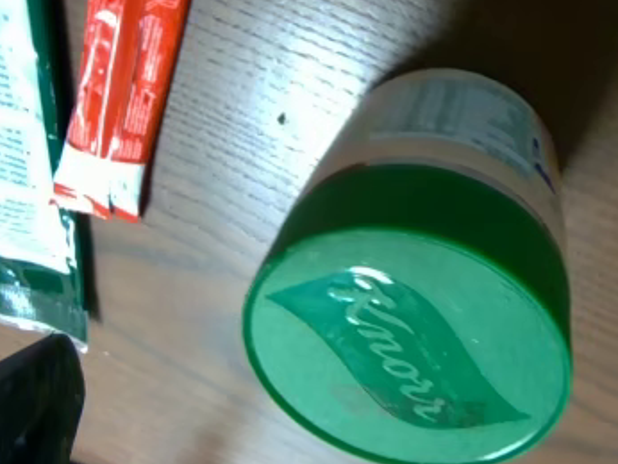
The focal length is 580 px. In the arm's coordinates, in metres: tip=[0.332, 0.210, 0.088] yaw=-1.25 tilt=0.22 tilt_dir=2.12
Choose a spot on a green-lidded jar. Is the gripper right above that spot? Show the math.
Green-lidded jar: pixel (408, 339)
Spot straight below the gripper: (383, 316)
Error right in the picture ~ 0.005 m
Error up in the picture ~ -0.005 m
Picture right, in the arm's axes = (cos(yaw), sin(yaw)) = (cos(-1.25), sin(-1.25)) = (0.315, -0.949)
Picture up, in the arm's axes = (-sin(yaw), cos(yaw)) = (0.949, 0.315)
Move = error right * picture right + error up * picture up = 0.005 * (0.315, -0.949) + (-0.005) * (0.949, 0.315) = (-0.003, -0.006) m
Target = tip + move = (0.332, 0.210) + (-0.003, -0.006) = (0.329, 0.204) m
Length of the move = sqrt((-0.003)**2 + (-0.006)**2) = 0.007 m
Lined up (within 0.02 m)? 0.007 < 0.02, so yes
